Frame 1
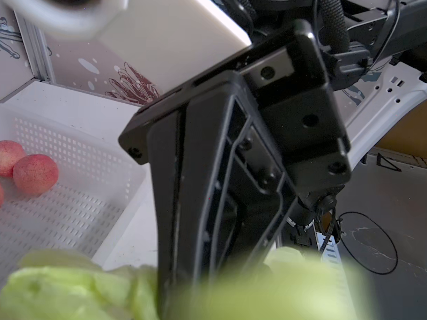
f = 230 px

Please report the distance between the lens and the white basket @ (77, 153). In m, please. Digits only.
0.444
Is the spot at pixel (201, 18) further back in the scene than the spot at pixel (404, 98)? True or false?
False.
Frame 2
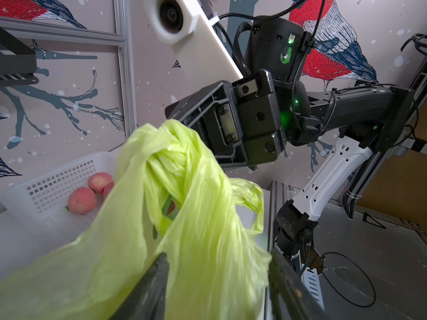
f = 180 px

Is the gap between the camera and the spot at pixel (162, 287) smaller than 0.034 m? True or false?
False.
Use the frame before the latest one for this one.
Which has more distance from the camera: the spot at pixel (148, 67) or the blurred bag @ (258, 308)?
spot at pixel (148, 67)
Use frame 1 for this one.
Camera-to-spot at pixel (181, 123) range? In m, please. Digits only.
0.093
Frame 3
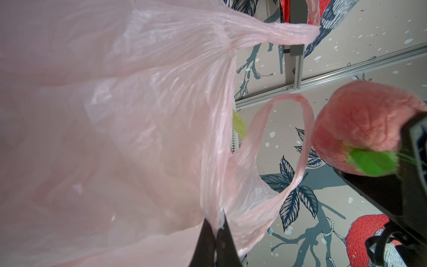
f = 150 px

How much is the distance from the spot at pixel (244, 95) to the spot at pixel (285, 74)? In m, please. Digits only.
0.260
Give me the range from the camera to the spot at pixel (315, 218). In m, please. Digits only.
0.675
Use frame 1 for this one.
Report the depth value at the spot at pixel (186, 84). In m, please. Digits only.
0.109
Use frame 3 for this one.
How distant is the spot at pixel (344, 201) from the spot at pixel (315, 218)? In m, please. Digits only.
0.139
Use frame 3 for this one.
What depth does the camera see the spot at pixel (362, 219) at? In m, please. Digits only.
0.610
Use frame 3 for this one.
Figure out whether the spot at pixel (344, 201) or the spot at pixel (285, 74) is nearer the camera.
spot at pixel (344, 201)
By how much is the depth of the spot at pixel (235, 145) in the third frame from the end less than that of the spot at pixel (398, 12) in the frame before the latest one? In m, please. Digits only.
0.385
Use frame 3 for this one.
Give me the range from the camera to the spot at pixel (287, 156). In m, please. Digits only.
0.797
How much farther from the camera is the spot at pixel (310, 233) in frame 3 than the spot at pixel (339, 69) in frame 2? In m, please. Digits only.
0.105
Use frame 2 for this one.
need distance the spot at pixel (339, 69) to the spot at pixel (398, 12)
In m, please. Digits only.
0.169
